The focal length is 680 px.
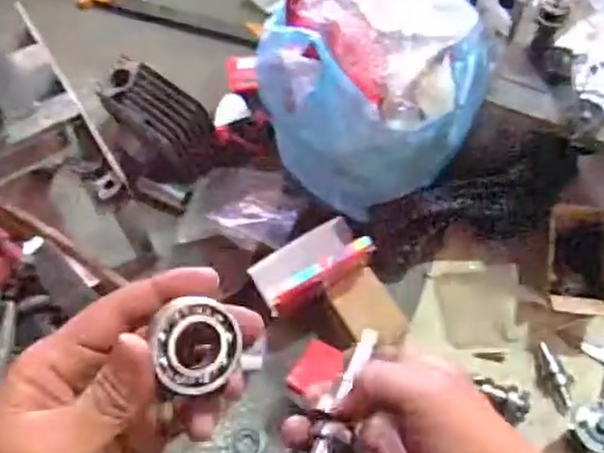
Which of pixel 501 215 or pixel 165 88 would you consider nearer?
pixel 501 215

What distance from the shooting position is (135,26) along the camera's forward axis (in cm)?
117.5

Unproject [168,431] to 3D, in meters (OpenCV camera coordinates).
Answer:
(-0.063, 0.099, 0.342)

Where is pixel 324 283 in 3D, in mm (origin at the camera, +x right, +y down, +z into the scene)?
(27, 63, 761)

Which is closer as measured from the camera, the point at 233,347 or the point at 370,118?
the point at 233,347

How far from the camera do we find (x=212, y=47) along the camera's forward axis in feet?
3.895

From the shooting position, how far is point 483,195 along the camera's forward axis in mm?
787

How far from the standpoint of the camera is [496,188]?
77.9 cm

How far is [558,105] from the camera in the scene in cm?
70.1

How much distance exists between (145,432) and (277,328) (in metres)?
0.506

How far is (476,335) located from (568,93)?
1.025 ft

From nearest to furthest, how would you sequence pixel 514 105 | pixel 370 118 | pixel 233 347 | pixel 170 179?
pixel 233 347
pixel 370 118
pixel 514 105
pixel 170 179

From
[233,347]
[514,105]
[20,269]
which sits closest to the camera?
[233,347]

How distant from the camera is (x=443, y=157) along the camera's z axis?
2.518 feet

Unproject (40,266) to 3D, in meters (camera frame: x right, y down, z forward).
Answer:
(-0.312, 0.047, 0.854)

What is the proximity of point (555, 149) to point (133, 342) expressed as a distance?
0.580 meters

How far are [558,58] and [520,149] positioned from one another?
0.349 ft

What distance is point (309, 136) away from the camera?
0.661m

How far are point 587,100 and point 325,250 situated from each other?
12.68 inches

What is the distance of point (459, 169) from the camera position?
0.789 metres

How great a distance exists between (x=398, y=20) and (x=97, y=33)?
2.220 feet

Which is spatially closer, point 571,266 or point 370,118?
point 370,118

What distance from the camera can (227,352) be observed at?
0.308 m
